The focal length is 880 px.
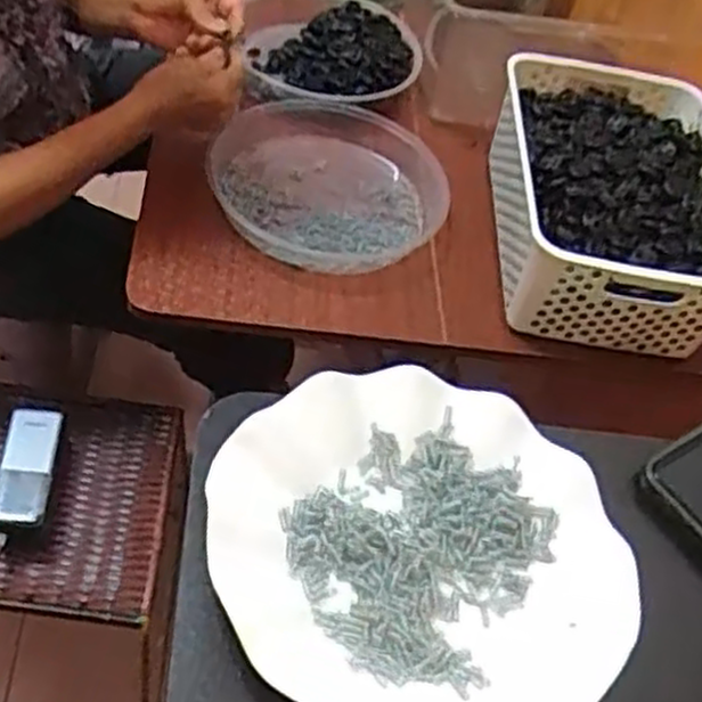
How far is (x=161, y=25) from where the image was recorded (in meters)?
0.91

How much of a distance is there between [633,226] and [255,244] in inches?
13.45

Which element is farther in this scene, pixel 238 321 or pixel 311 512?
pixel 238 321

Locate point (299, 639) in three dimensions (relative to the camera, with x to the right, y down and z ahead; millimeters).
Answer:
(-22, 120, 363)

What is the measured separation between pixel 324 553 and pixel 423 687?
2.75 inches

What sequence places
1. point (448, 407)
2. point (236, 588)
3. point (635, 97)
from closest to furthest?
point (236, 588) → point (448, 407) → point (635, 97)

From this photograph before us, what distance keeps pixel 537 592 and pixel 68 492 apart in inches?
23.75

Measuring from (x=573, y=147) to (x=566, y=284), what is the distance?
158 millimetres

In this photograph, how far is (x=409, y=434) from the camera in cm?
44.3

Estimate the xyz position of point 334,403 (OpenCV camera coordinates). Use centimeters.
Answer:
(-0.9, 2.6, 43.4)

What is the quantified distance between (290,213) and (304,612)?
22.25 inches

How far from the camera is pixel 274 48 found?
1099mm

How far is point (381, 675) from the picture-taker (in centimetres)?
36.1

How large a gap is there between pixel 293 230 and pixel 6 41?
13.04 inches

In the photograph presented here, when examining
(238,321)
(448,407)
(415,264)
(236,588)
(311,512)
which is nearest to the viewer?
(236,588)

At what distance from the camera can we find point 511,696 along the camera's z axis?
363 mm

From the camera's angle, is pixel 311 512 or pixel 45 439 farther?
pixel 45 439

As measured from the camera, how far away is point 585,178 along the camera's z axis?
0.83 metres

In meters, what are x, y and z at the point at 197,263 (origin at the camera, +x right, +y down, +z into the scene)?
(-0.142, -0.080, 0.806)

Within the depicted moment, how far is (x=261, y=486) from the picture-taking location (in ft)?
1.30

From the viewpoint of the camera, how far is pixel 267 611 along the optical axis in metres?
0.36

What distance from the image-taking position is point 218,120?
2.811ft

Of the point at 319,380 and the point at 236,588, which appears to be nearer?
the point at 236,588
